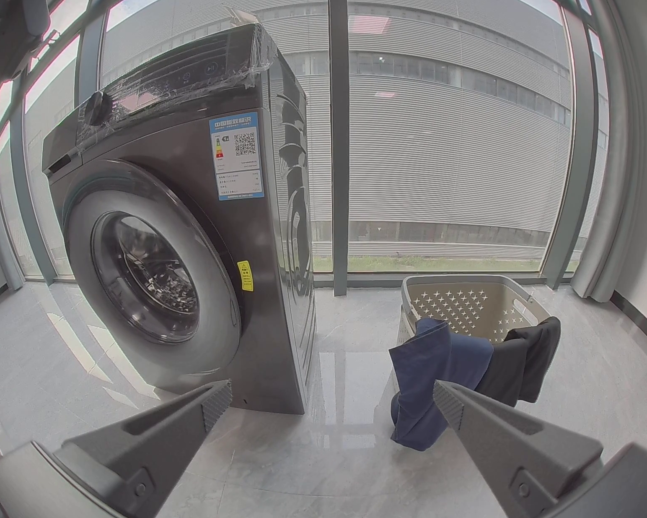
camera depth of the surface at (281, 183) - 32.8 cm
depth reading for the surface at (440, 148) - 92.5 cm
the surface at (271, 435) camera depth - 48.7 cm
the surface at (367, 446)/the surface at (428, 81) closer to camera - the surface at (367, 446)
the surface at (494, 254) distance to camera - 113.8 cm
